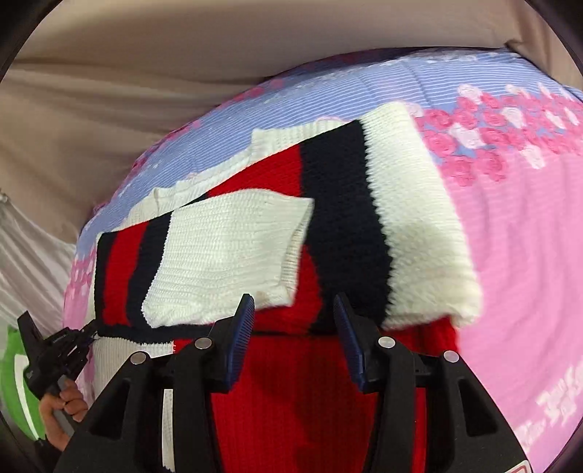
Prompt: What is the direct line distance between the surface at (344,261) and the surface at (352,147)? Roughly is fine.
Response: approx. 99 millimeters

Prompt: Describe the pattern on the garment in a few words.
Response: wide color-blocked bands

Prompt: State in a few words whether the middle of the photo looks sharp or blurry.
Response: fairly sharp

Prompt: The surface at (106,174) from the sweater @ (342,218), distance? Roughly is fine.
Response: approx. 705 millimeters

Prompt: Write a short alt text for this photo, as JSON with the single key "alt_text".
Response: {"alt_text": "A partly folded red, black and white garment on pink and blue floral bedding, with black gripper fingers in front."}

